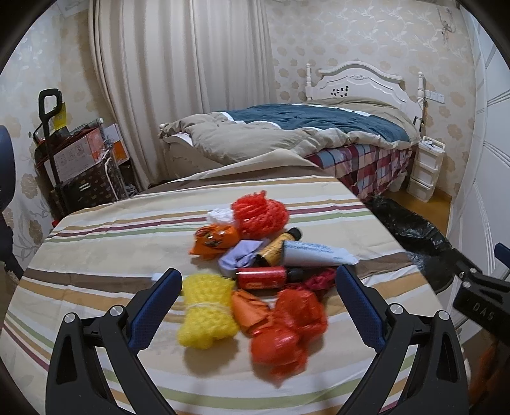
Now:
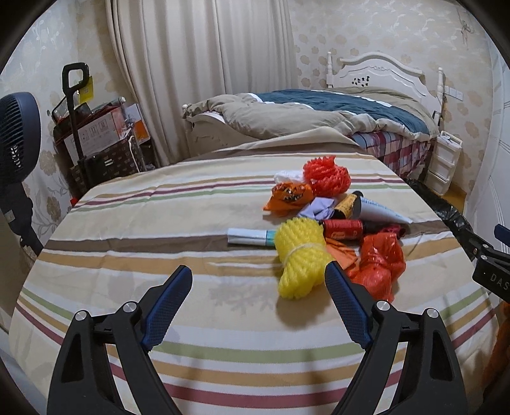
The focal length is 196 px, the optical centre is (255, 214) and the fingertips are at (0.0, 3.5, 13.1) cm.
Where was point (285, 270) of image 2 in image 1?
[183, 325]
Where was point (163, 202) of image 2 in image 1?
[114, 239]
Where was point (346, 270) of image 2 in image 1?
[252, 328]
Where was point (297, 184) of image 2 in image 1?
[223, 225]
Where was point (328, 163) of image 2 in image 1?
[258, 200]
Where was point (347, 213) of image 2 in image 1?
[273, 258]
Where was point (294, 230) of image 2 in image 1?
[192, 288]
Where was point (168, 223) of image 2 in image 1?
[113, 262]
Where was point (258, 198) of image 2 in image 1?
[191, 239]
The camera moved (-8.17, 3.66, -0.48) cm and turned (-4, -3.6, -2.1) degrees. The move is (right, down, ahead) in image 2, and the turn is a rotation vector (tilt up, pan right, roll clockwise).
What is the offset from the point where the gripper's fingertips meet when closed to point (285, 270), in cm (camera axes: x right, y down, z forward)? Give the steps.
Same point in image 1: (183, 325)
Lens distortion: too large to triangulate
Depth by eye ≈ 15.4 cm
Right of the camera ≈ 2.4 cm
Down from the camera ≈ 4.6 cm
From the fingertips = (right, down, depth) - fingertips = (2.4, 4.6, 15.4) - (0.0, 3.5, 13.1) = (2.4, 1.1, 2.3) cm
Would the fingertips close on that exact spot? no
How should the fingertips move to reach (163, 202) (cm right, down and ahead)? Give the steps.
Same point in image 1: (114, 239)
Lens distortion: too large to triangulate
Depth by eye ≈ 30.9 cm
Right of the camera ≈ -15.9 cm
Down from the camera ≈ -2.0 cm
From the fingertips = (right, down, depth) - fingertips = (-15.9, -2.0, 30.9) - (0.0, 3.5, 13.1) = (-15.9, -5.5, 17.8) cm
Would the fingertips close on that exact spot? no
